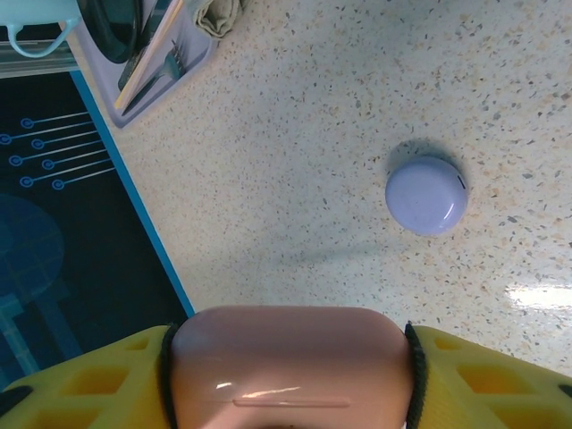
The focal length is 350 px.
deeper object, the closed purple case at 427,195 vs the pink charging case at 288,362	the closed purple case
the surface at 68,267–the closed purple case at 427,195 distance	58.6 cm
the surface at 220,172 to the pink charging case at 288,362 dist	33.2 cm
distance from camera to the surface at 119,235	63.1 cm
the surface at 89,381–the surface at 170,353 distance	1.6 cm
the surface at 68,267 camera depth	57.4 cm
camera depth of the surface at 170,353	7.8 cm
